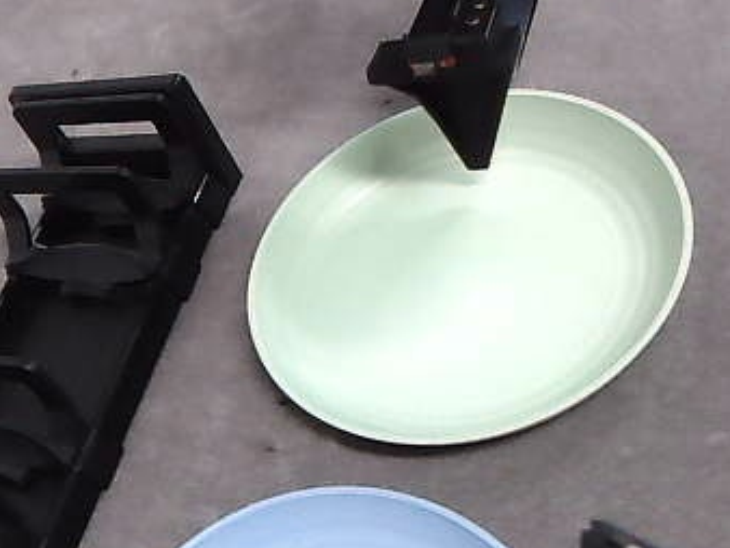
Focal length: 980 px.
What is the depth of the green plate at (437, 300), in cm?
43.2
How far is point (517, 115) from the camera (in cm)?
48.2
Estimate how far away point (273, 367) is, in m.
0.453
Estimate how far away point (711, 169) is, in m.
0.439
